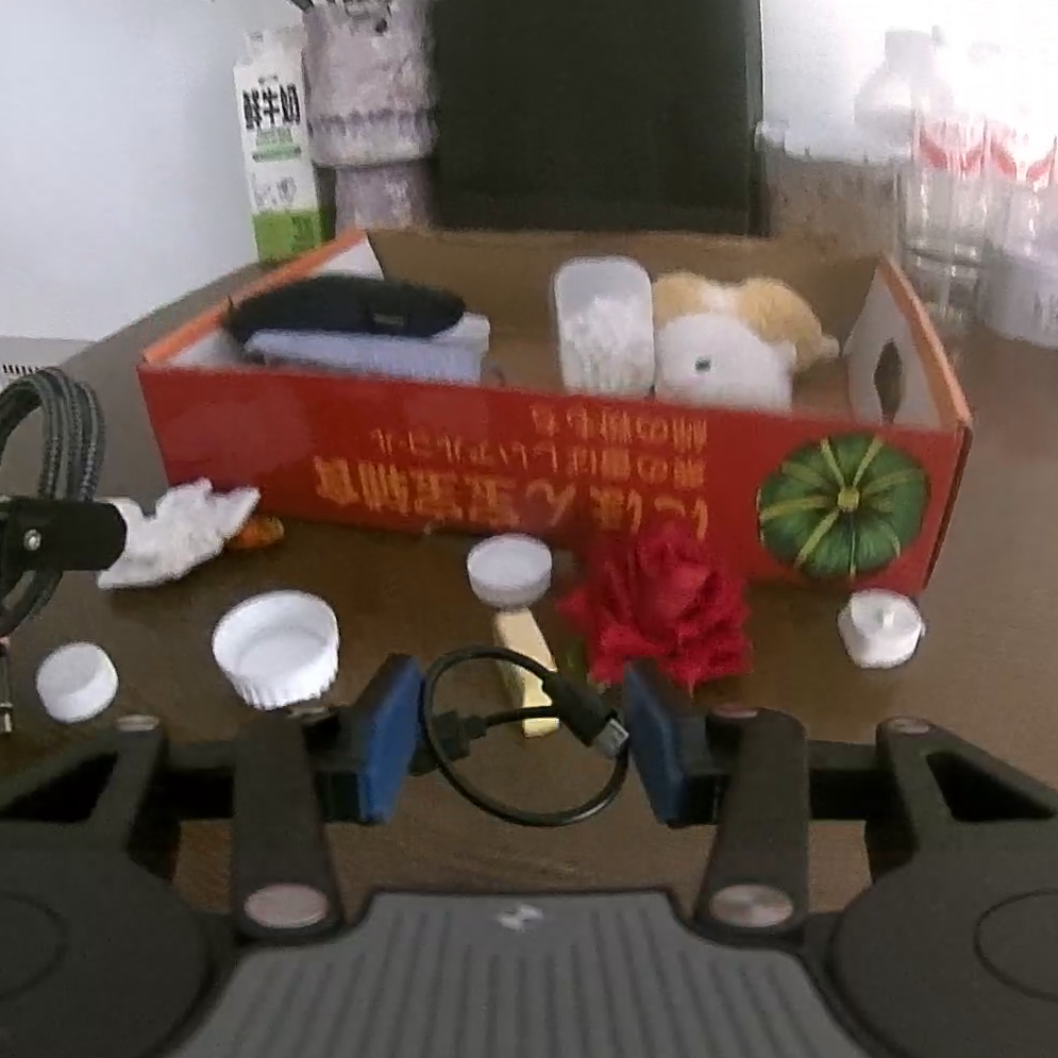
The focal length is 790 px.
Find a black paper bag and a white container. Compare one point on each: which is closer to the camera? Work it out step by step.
Black paper bag: at (601, 38), depth ≈ 52.7 cm
White container: at (601, 297), depth ≈ 35.7 cm
Depths: 35.7 < 52.7
Closer to the camera: white container
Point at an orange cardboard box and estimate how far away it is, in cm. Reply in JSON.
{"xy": [842, 489], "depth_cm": 24.9}
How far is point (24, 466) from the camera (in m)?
0.398
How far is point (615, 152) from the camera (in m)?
0.566
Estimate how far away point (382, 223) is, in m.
0.677
